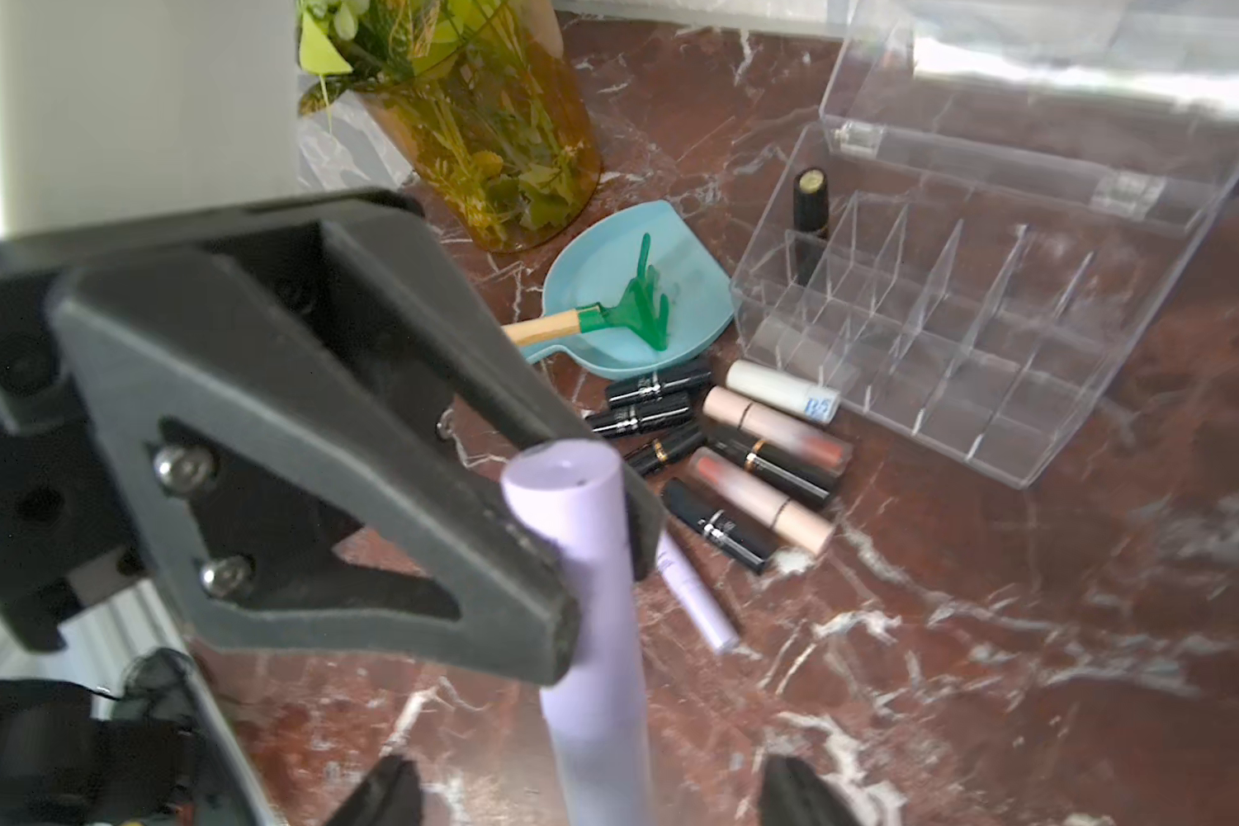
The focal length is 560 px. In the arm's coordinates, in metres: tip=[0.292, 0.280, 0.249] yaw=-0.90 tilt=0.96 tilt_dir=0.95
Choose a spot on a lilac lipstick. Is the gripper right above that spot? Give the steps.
Lilac lipstick: at (605, 819)
Where the gripper would land: (589, 778)
Offset right in the picture ~ 0.001 m
Offset up in the picture ~ -0.005 m
Picture right, in the arm's axes = (cos(yaw), sin(yaw)) = (cos(-0.90), sin(-0.90)) = (0.622, -0.783)
Picture up, in the arm's axes = (-sin(yaw), cos(yaw)) = (0.783, 0.622)
Move = offset right * picture right + offset up * picture up = 0.001 * (0.622, -0.783) + (-0.005) * (0.783, 0.622) = (-0.003, -0.004) m
Target = tip + move = (0.292, 0.280) + (-0.003, -0.004) = (0.289, 0.276) m
Length of the move = sqrt((-0.003)**2 + (-0.004)**2) = 0.005 m
Lined up (within 0.02 m)? 0.005 < 0.02, so yes
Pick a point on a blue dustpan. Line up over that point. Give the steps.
Blue dustpan: at (585, 278)
Where the gripper would land: (589, 778)
Offset right in the picture ~ -0.098 m
Offset up in the picture ~ 0.330 m
Picture right, in the arm's axes = (cos(yaw), sin(yaw)) = (cos(-0.90), sin(-0.90)) = (0.622, -0.783)
Picture up, in the arm's axes = (-sin(yaw), cos(yaw)) = (0.783, 0.622)
Move = offset right * picture right + offset up * picture up = -0.098 * (0.622, -0.783) + 0.330 * (0.783, 0.622) = (0.197, 0.282) m
Target = tip + move = (0.292, 0.280) + (0.197, 0.282) = (0.489, 0.562) m
Length of the move = sqrt(0.197**2 + 0.282**2) = 0.344 m
Lined up already (within 0.02 m)? 0.344 >= 0.02, so no
